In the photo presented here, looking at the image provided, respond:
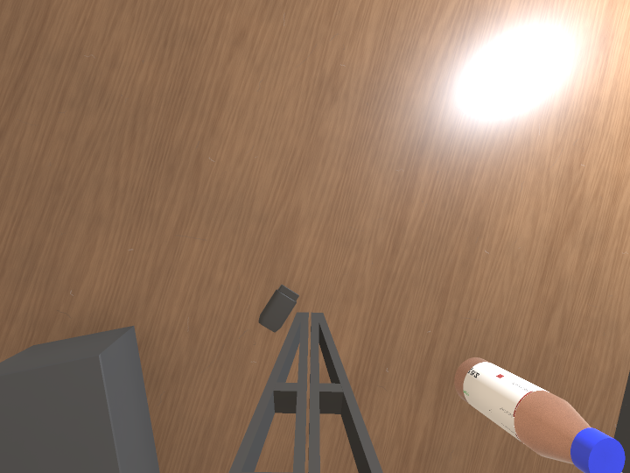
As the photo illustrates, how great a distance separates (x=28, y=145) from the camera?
11.41 inches

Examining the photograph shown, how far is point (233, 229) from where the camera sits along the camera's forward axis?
323 millimetres

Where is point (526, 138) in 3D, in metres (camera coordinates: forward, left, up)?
(0.386, -0.228, 0.105)

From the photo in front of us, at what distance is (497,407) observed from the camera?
30.6cm

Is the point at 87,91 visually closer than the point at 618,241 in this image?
Yes

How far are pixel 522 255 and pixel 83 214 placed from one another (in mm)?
427

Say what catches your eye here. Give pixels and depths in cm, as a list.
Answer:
- plug [278, 308]: 32.0 cm
- bottle [537, 418]: 27.1 cm
- box [76, 407]: 22.8 cm

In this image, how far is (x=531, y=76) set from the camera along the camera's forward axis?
38.7cm

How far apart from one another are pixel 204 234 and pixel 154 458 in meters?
0.193

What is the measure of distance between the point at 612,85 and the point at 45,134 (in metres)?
0.580

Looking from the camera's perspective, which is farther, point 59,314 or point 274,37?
point 274,37

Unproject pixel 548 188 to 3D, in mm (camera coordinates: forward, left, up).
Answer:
(391, -255, 52)

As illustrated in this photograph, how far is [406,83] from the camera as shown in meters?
0.357

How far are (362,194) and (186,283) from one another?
18.2 centimetres

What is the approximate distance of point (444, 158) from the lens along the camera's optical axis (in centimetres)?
36.6

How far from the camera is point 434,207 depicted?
1.192ft

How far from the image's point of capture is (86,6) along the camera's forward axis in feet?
0.980

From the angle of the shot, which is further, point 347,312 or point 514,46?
point 514,46
